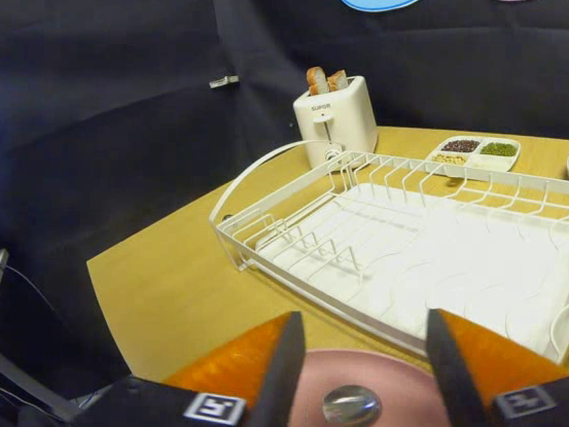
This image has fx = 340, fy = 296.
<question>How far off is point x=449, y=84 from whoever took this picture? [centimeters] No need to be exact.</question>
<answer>64 centimeters</answer>
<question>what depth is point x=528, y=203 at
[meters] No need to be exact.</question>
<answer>0.35 meters</answer>
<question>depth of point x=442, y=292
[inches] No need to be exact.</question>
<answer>12 inches</answer>
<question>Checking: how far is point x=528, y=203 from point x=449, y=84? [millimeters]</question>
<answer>441 millimeters</answer>
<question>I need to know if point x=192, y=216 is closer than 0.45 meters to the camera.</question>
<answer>No</answer>
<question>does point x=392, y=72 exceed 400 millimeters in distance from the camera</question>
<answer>Yes</answer>
